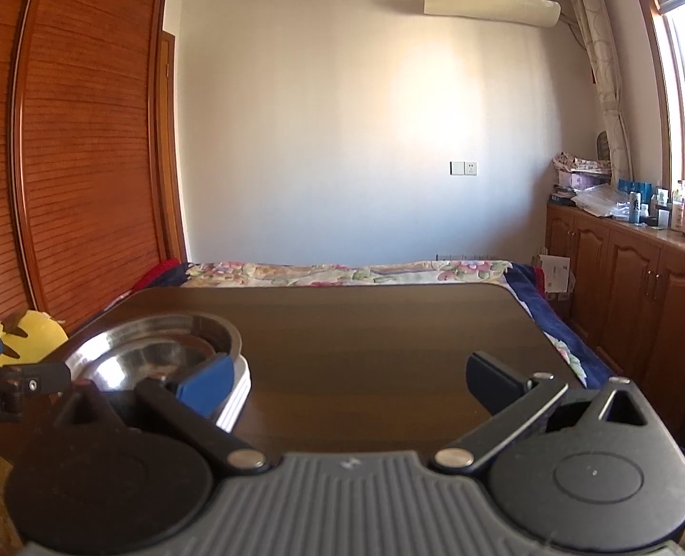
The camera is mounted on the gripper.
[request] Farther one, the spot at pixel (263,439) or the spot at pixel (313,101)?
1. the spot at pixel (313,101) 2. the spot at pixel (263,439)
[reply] 1
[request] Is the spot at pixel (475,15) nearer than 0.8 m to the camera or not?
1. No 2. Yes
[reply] 1
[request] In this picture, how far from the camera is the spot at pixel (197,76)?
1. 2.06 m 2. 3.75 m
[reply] 1
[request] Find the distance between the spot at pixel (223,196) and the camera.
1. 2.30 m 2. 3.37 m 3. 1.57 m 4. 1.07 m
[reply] 1
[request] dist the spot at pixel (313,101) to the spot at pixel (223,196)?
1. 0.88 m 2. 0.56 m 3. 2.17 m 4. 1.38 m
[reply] 1
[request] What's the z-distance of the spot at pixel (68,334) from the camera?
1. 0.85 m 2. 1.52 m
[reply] 1
